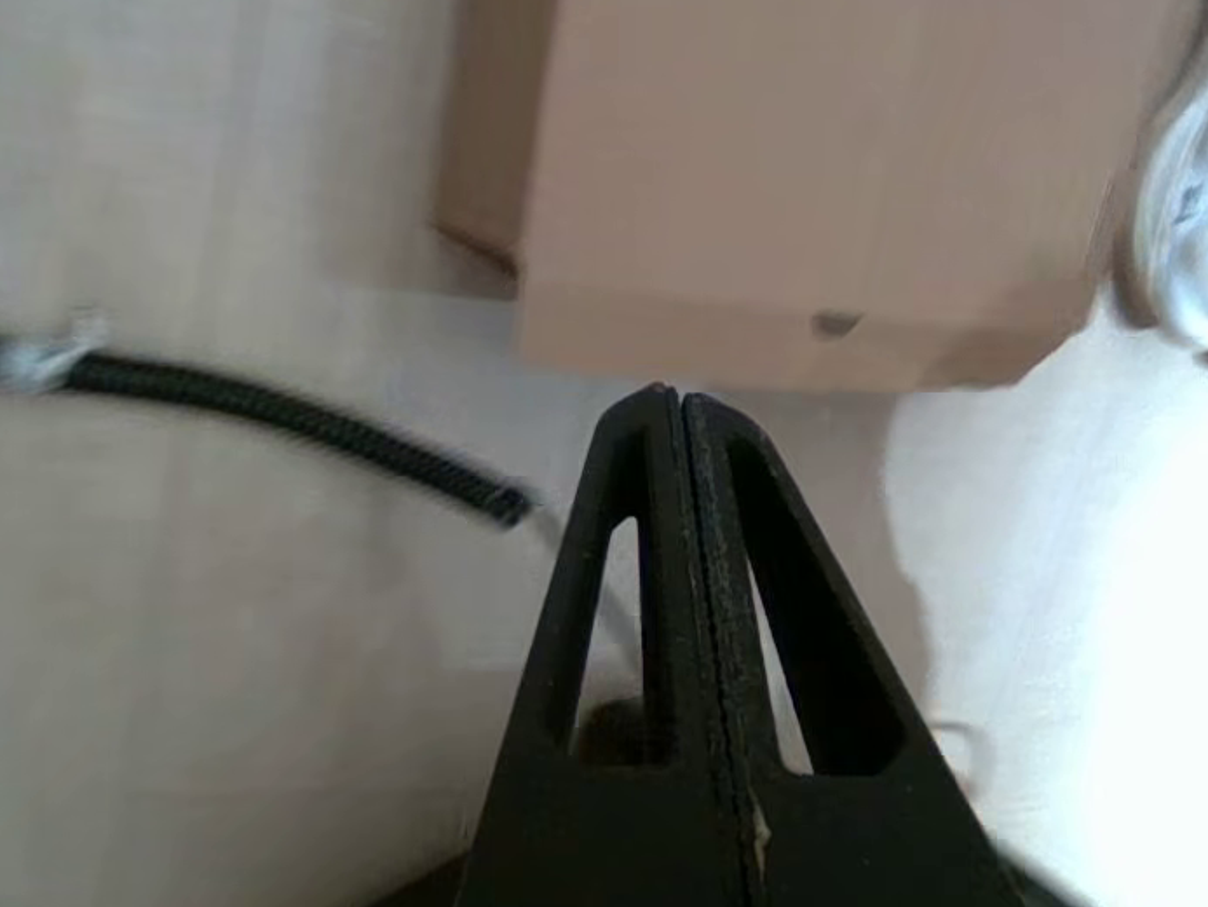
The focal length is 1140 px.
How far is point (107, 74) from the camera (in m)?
0.491
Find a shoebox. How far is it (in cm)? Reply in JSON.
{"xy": [823, 46], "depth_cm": 48.0}
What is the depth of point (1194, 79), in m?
0.693
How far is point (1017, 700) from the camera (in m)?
0.864
